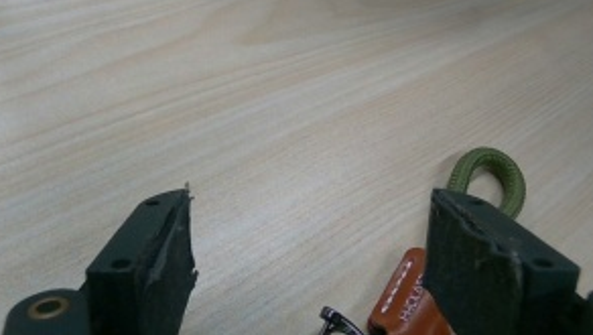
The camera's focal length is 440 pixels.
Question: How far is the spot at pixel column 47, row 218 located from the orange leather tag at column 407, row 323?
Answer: 10.7 cm

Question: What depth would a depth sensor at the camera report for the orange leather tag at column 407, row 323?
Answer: 12.1 cm

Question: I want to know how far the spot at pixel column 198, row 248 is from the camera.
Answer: 13.1 cm

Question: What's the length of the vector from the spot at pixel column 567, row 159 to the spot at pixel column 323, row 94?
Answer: 11.3 cm

